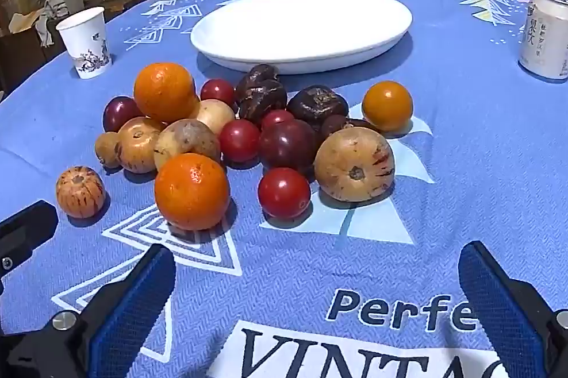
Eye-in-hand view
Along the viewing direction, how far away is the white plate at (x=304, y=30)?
~434 millimeters.
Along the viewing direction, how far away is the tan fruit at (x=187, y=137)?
~216 millimeters.
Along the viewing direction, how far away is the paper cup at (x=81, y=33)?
~367 millimeters.
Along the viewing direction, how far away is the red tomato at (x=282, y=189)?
~198 millimeters.
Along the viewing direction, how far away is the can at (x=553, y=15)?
~283 millimeters.
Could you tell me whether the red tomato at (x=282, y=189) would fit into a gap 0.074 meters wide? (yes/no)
Yes.
